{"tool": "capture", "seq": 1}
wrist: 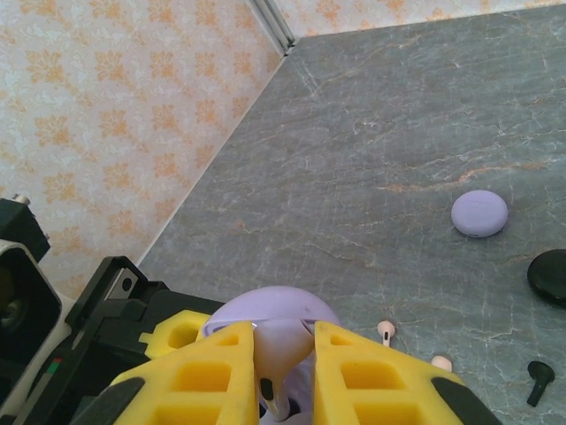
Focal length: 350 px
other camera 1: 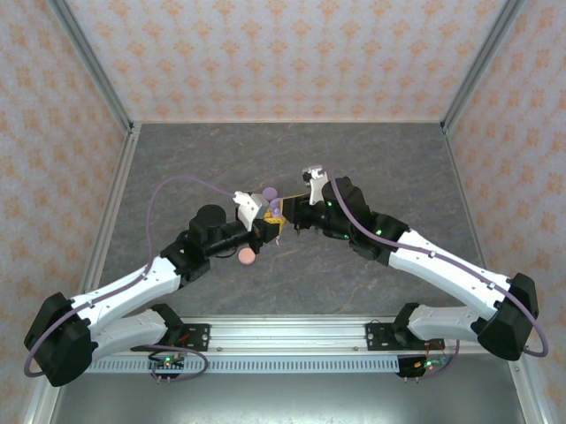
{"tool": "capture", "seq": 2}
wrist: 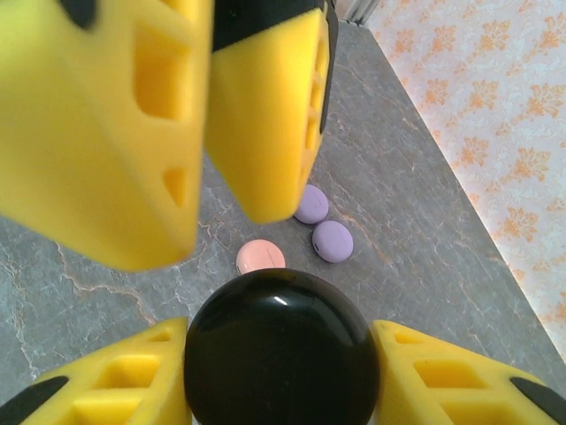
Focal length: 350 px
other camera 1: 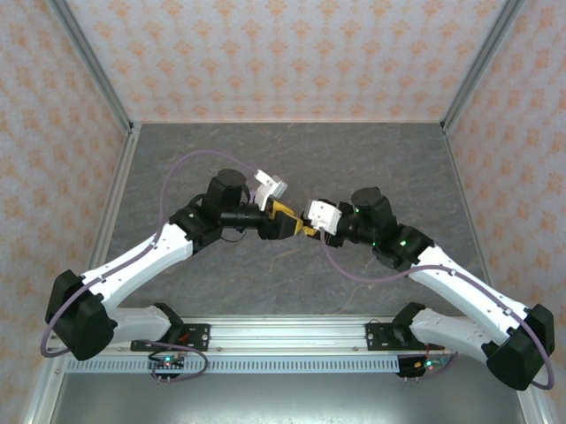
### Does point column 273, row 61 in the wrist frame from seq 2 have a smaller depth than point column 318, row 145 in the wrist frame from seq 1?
Yes

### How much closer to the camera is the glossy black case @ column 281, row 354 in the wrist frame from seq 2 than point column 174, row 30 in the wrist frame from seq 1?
568 mm

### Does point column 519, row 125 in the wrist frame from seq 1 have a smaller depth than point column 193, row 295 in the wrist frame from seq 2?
No

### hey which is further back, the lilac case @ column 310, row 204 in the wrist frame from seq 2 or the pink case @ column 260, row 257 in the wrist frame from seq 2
The lilac case

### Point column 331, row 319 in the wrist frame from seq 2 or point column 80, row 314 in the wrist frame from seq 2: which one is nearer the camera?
Point column 331, row 319 in the wrist frame from seq 2

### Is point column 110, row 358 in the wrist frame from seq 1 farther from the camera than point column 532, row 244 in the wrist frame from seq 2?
No

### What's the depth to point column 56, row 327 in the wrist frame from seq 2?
255 mm

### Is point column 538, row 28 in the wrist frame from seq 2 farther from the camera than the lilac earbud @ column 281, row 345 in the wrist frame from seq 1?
Yes

